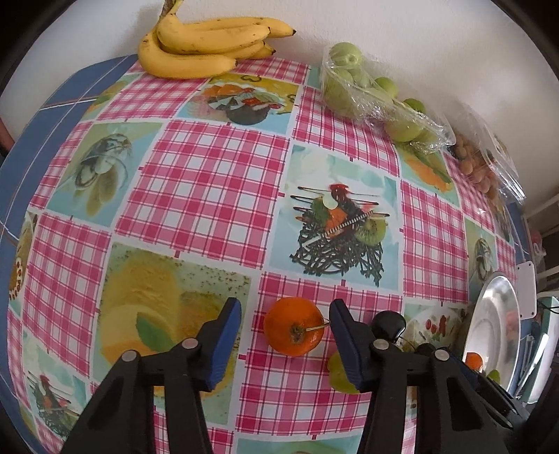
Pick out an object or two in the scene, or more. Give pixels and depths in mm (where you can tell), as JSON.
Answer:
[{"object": "white wall", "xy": [401, 24]}, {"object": "checked tablecloth", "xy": [196, 195], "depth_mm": 152}, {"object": "mandarin", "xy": [293, 330], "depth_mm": 110}]

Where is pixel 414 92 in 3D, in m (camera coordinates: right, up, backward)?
(0.213, 0.250, -0.232)

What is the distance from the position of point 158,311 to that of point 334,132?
0.23 metres

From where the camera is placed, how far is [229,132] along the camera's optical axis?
173mm

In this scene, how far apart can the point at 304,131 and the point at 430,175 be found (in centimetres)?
17.2

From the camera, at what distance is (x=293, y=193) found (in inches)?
6.62

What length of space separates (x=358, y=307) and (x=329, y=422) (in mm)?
97

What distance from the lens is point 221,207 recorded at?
153mm

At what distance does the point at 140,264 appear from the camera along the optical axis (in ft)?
0.42

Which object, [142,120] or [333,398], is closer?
[333,398]

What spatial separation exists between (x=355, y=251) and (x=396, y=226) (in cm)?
5.5

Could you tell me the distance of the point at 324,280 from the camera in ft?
0.50

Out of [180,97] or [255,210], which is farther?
[180,97]

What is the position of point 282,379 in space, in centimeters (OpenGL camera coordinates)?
(0.0, -9.2, -12.7)

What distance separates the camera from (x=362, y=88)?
6.10 inches

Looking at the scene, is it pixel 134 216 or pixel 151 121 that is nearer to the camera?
pixel 134 216

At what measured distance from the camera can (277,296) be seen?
0.472ft

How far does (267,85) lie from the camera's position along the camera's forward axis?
0.691ft
